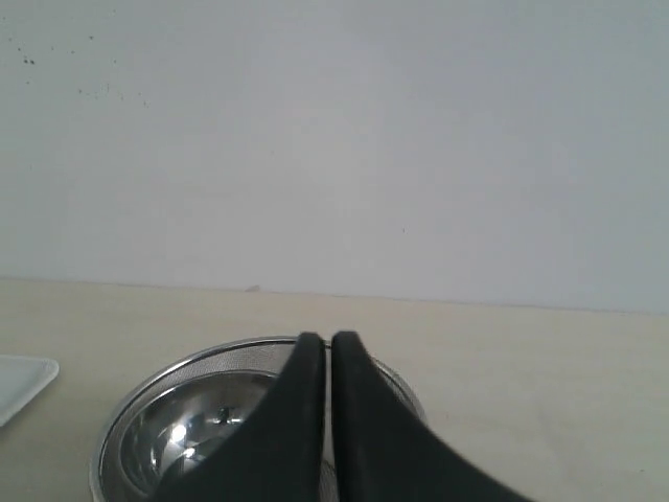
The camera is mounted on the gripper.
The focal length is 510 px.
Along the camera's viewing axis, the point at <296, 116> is 63.7cm out.
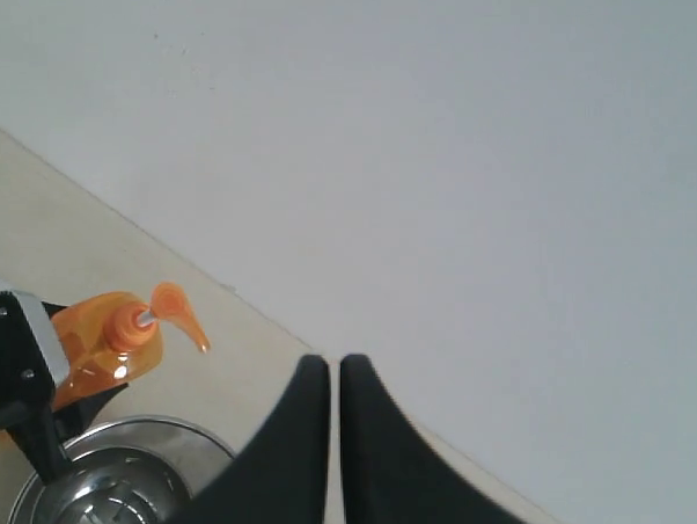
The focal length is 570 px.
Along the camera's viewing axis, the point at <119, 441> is 54.8cm out.
